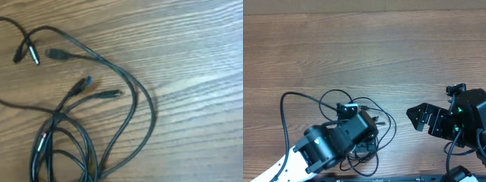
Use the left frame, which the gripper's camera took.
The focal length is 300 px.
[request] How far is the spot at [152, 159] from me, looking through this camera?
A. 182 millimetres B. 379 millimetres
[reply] B.
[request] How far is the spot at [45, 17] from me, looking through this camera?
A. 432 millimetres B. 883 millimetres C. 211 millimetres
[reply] A.
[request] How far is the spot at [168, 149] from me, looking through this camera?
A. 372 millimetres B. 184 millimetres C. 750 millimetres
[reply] A.
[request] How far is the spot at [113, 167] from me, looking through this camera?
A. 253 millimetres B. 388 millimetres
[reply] B.
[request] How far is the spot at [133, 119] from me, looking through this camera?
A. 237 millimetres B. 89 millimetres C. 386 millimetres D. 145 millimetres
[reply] C.
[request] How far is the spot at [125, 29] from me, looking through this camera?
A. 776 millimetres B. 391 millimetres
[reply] B.
